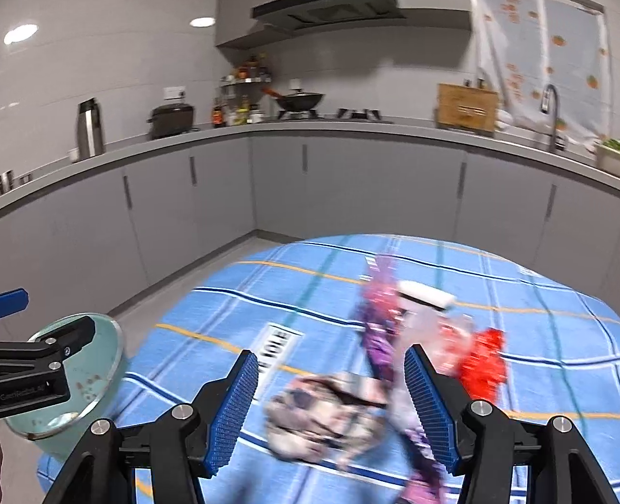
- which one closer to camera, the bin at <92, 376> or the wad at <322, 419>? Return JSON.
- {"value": "wad"}
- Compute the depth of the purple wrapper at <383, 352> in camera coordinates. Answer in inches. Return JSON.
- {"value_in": 9.7}
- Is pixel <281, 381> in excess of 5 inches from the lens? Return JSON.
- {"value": true}
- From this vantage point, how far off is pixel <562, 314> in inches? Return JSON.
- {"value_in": 10.9}
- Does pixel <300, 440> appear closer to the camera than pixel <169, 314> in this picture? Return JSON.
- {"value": true}
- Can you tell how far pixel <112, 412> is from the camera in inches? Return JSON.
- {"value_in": 7.2}
